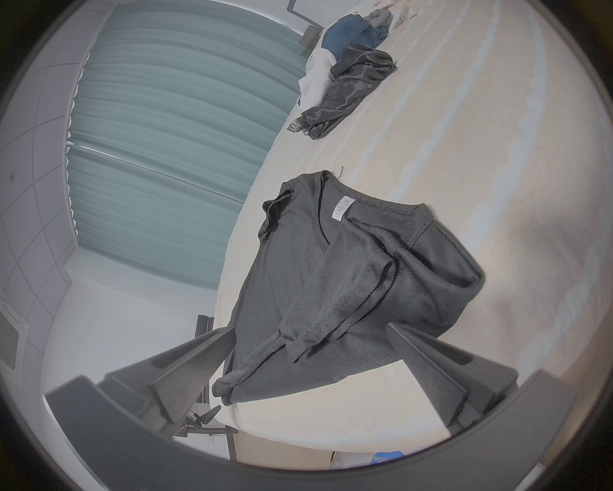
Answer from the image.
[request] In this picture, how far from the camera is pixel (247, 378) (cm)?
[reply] The depth is 27.6cm.
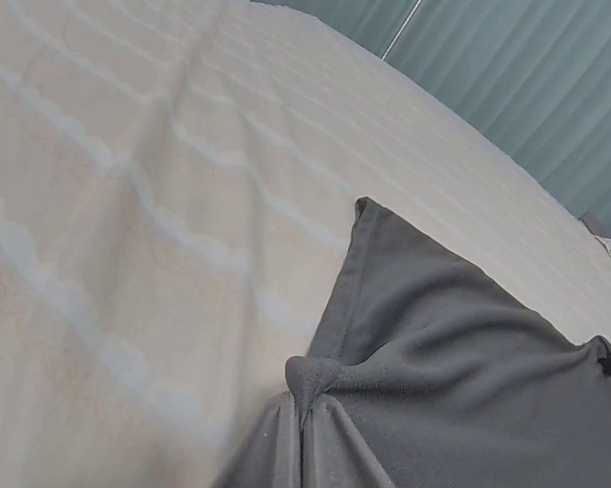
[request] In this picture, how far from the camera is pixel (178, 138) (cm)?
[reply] The depth is 22.4cm.
